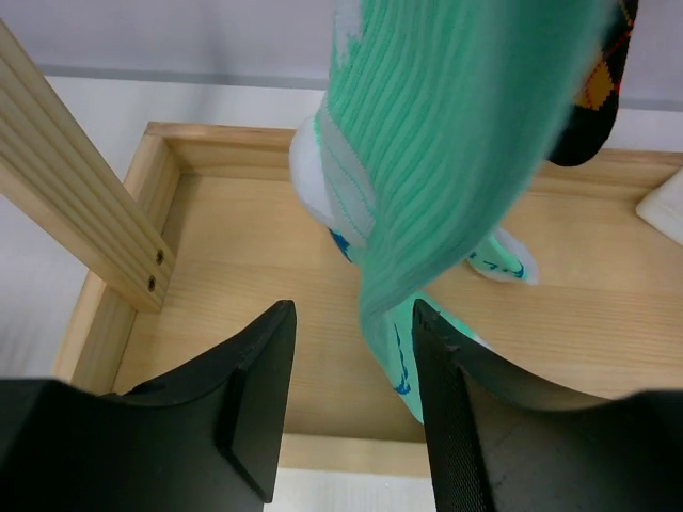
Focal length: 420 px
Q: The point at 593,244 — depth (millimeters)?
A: Around 333 millimeters.
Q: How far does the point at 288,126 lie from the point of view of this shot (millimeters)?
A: Around 400 millimeters.
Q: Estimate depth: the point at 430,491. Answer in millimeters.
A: Around 254 millimeters.
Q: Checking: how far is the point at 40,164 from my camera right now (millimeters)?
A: Around 178 millimeters.
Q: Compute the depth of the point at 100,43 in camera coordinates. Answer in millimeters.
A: Around 427 millimeters.
